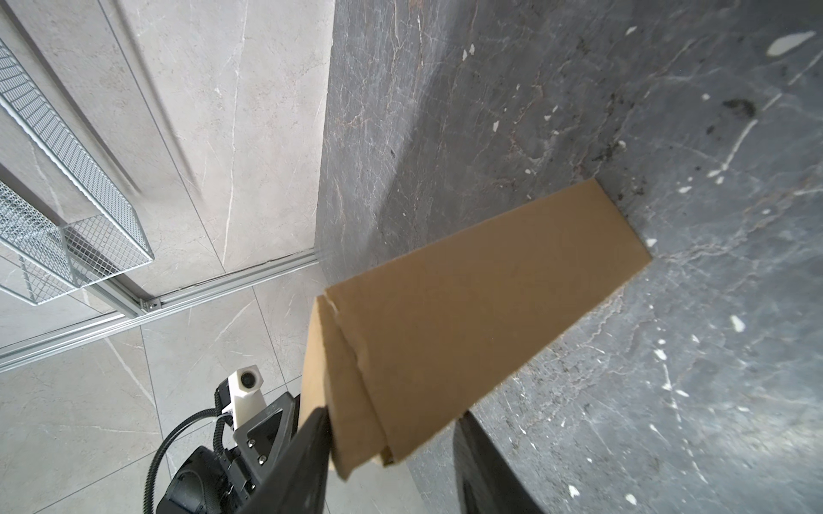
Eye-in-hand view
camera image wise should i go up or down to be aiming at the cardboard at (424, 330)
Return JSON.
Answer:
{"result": "up"}
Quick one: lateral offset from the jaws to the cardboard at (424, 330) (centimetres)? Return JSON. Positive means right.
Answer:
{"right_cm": 1.1}
